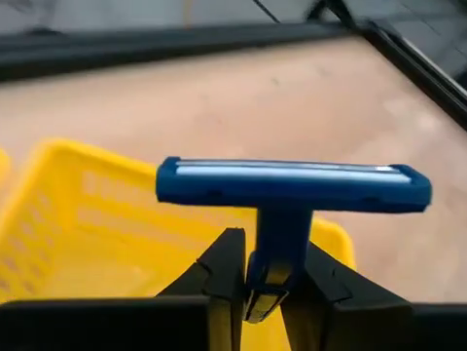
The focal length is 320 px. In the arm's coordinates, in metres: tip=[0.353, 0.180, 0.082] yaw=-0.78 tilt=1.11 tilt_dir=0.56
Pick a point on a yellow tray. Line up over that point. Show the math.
Yellow tray: at (89, 234)
Spot straight below the gripper: (182, 308)
Error right in the picture: about -0.056 m
Error up in the picture: about 0.029 m
Picture right, in the arm's axes = (cos(yaw), sin(yaw)) = (cos(-0.78), sin(-0.78)) = (0.711, -0.703)
Picture up, in the arm's axes = (-sin(yaw), cos(yaw)) = (0.703, 0.711)
Move = error right * picture right + error up * picture up = -0.056 * (0.711, -0.703) + 0.029 * (0.703, 0.711) = (-0.019, 0.060) m
Target = tip + move = (0.353, 0.180) + (-0.019, 0.060) = (0.334, 0.240) m
Length of the move = sqrt((-0.019)^2 + 0.060^2) = 0.063 m
Already lined up (within 0.02 m)? 0.063 >= 0.02, so no
